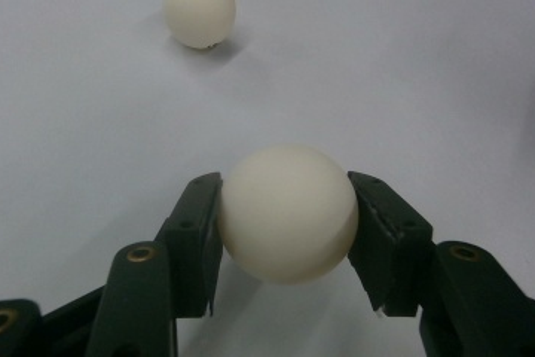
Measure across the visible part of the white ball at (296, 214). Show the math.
Physical size ≈ 3.3 cm
Edges: (219, 214), (357, 214)
Size in the image = 357 - 219 = 138 px
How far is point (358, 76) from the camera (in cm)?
19.8
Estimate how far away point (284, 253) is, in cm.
7.0
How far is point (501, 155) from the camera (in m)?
0.18
